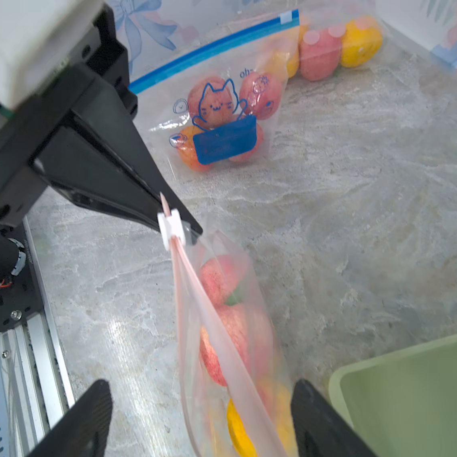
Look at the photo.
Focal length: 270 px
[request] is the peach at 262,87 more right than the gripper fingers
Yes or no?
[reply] yes
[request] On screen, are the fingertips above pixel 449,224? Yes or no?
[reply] no
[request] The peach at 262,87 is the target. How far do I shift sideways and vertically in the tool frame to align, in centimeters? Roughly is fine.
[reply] right: 7 / up: 10
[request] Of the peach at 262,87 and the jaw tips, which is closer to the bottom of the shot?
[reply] the jaw tips
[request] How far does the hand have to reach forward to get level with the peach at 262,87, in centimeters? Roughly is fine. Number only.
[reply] 34
